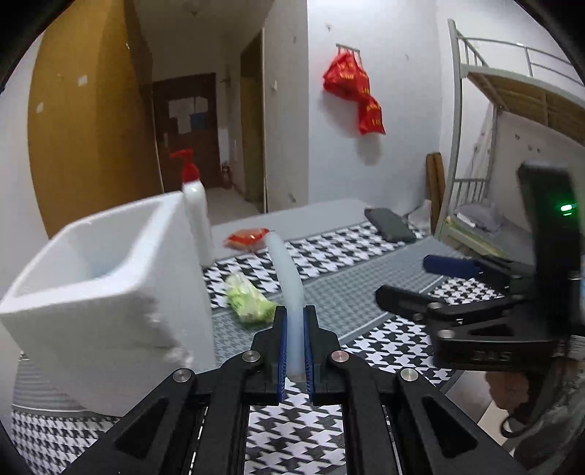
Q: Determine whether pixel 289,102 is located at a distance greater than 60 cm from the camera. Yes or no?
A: Yes.
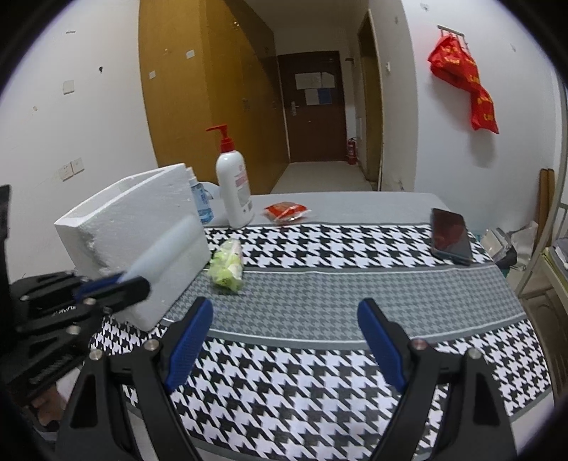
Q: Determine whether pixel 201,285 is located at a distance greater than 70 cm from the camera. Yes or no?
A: No.
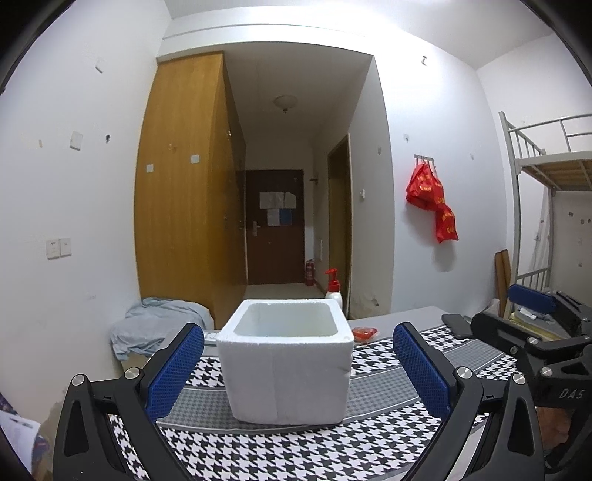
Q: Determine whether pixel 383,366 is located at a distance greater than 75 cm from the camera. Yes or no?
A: No.
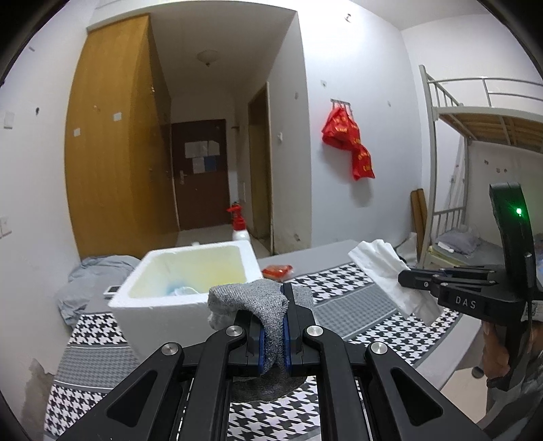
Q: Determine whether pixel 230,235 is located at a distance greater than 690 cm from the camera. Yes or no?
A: No.
